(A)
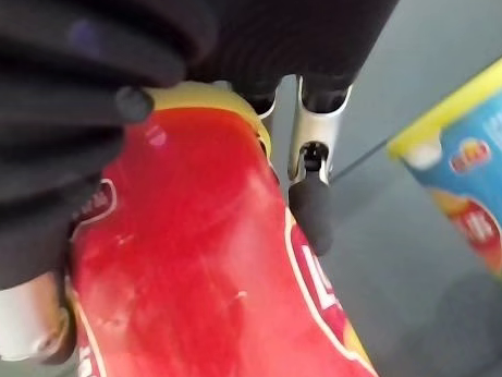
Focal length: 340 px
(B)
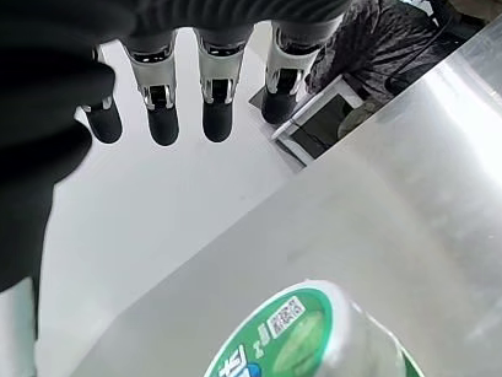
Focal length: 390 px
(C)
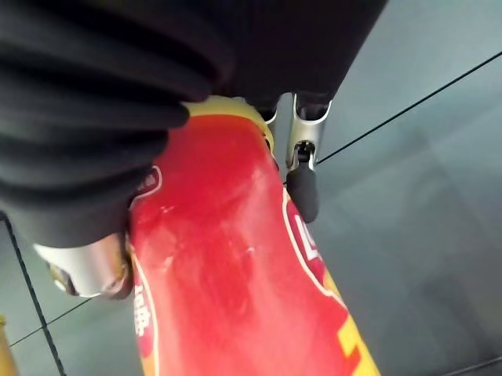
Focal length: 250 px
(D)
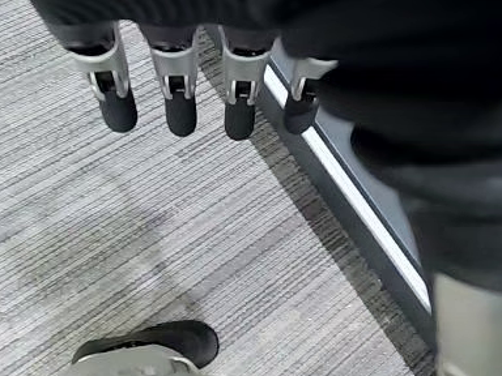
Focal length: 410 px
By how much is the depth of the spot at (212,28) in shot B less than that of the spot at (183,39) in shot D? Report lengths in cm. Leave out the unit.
5.1
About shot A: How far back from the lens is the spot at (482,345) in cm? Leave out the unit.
26.7
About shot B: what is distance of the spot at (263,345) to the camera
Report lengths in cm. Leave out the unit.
11.8
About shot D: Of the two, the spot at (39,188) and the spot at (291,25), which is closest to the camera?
spot at (291,25)
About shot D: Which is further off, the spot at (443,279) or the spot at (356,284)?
spot at (356,284)
